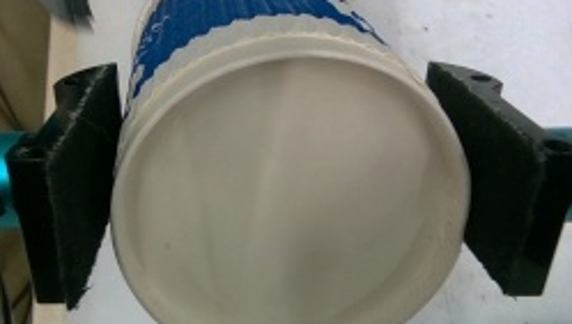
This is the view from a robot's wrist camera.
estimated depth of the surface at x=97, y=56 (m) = 0.237
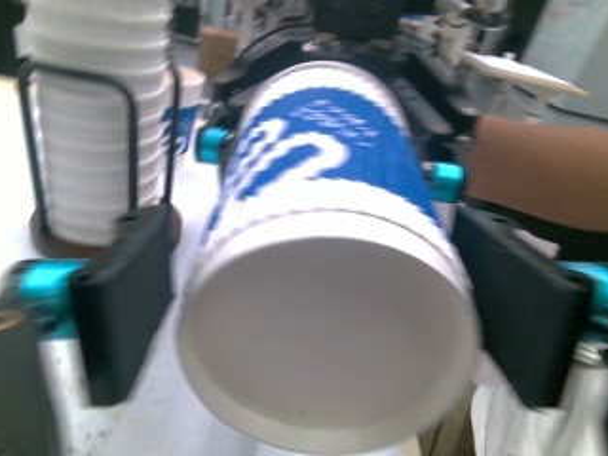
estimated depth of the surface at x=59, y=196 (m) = 0.255
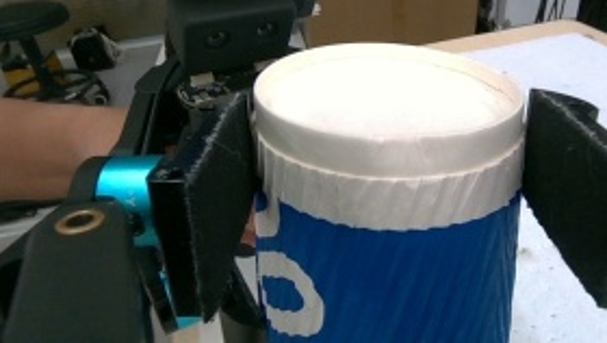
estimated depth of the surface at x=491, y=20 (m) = 1.972
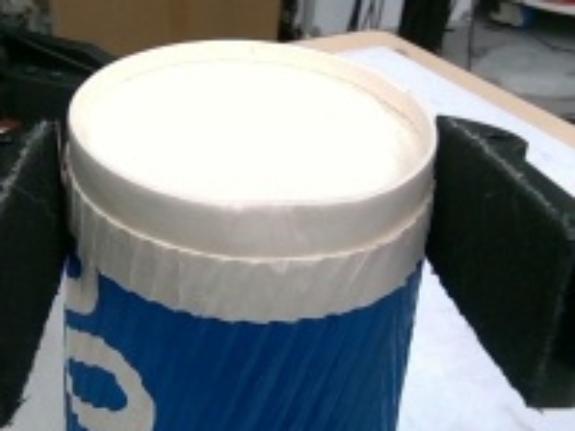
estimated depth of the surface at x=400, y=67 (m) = 0.662
